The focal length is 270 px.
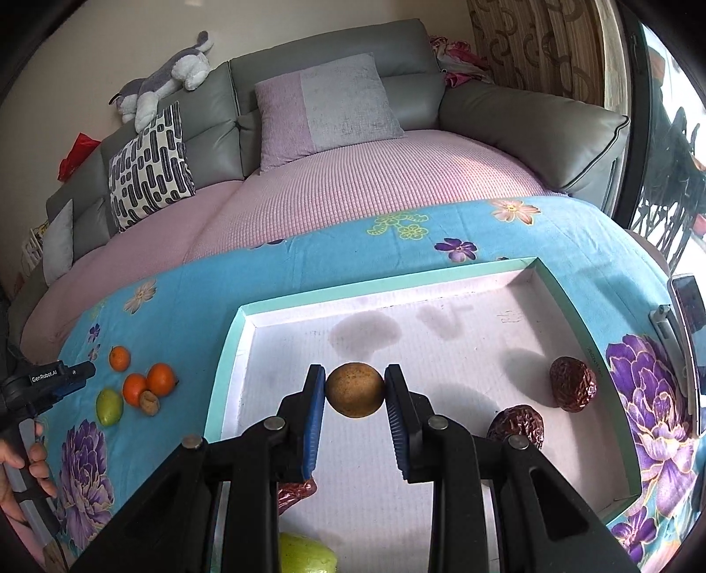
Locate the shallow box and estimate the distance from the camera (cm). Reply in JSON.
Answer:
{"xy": [230, 353], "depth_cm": 21.7}

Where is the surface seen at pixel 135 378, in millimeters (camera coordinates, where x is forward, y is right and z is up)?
(219, -240, -84)

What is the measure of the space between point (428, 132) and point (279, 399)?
80.0 cm

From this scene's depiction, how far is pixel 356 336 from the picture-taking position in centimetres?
23.2

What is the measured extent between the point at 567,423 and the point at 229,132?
1.14 m

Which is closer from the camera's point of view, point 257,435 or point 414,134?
point 257,435

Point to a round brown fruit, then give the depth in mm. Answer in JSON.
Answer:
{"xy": [354, 389], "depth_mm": 110}

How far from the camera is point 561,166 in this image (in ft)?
1.15

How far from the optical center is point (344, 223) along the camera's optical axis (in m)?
0.37

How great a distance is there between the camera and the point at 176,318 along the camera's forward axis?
308 mm

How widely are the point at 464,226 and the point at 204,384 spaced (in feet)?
1.14

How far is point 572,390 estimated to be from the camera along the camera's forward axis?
0.13 meters

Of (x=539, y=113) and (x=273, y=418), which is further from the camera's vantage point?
(x=539, y=113)

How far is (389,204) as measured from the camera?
409 millimetres

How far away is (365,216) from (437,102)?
696 mm

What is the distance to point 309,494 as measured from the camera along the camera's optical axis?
13.7 centimetres

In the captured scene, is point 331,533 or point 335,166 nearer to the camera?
point 331,533

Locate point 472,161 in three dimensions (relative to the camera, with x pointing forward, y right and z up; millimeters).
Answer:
(437, 235, 275)

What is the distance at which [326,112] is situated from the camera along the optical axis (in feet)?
1.95
